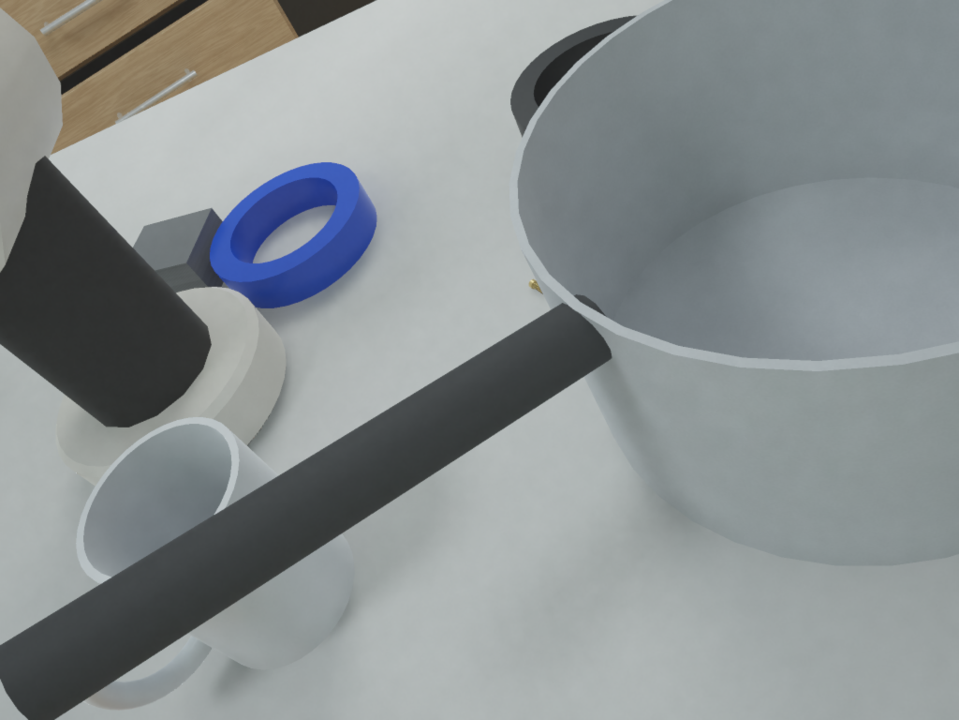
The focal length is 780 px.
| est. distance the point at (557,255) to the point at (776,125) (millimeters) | 131 |
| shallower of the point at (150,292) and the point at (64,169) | point at (150,292) |
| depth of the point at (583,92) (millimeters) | 306 |
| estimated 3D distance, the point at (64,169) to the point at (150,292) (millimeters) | 446 |
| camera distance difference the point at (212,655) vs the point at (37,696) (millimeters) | 159 |
